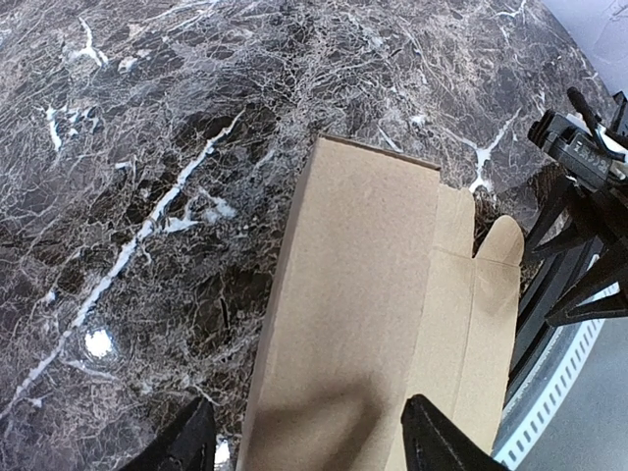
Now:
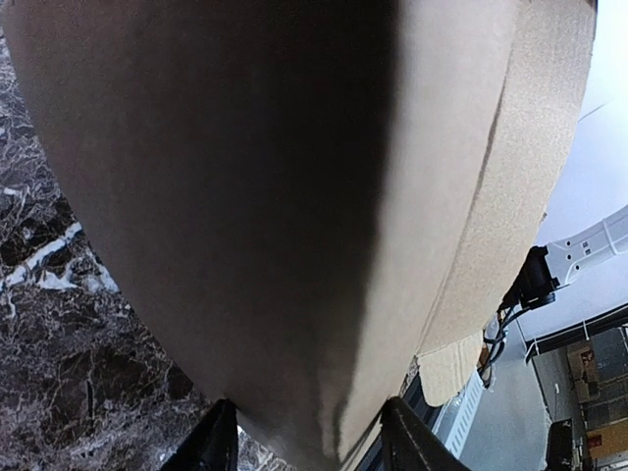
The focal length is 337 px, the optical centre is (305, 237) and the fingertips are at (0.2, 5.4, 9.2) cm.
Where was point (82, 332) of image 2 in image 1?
[210, 258]
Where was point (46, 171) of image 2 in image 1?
[145, 135]
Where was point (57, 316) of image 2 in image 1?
[186, 251]
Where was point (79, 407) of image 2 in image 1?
[217, 321]
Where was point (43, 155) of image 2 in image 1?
[139, 124]
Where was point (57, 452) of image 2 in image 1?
[202, 362]
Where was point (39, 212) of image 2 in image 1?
[150, 172]
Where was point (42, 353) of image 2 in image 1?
[179, 285]
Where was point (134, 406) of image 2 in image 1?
[263, 312]
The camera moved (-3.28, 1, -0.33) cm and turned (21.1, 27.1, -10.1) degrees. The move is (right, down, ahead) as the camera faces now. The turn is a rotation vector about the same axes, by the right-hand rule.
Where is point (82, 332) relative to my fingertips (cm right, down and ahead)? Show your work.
In image 1: (210, 258)
Lens distortion: too large to triangulate
Depth by eye ≈ 13.4 cm
Right of the camera ≈ -10.8 cm
Down from the camera ≈ 4.6 cm
Offset = (right, down, depth) − fingertips = (-10.8, 4.6, 13.4) − (0.2, 5.4, 9.2) = (-11.0, -0.8, 4.2) cm
Between the fingers? no
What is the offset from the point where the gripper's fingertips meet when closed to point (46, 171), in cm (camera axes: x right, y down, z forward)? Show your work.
In image 1: (145, 135)
Lens distortion: too large to triangulate
Depth by eye ≈ 14.7 cm
Right of the camera ≈ -14.5 cm
Down from the camera ≈ -3.7 cm
Offset = (right, down, depth) − fingertips = (-14.5, -3.7, 14.7) − (0.2, 5.4, 9.2) = (-14.7, -9.1, 5.5) cm
Between the fingers? no
